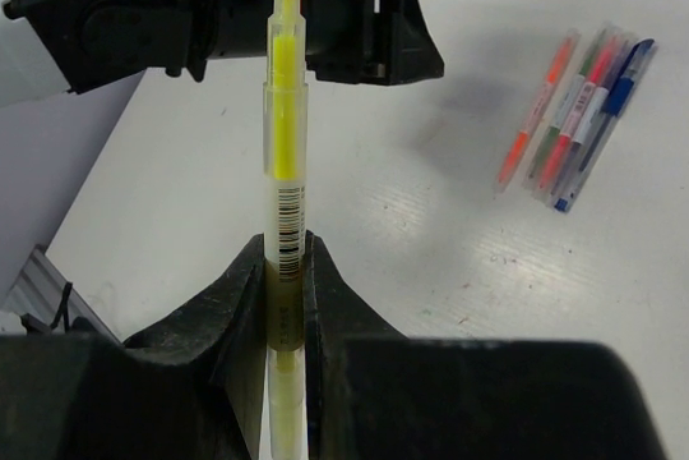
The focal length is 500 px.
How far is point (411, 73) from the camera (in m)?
0.378
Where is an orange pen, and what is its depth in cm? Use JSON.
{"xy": [563, 59], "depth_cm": 41.9}
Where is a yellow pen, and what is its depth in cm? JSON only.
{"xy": [285, 88], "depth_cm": 10.8}
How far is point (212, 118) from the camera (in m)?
0.655
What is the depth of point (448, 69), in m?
0.481
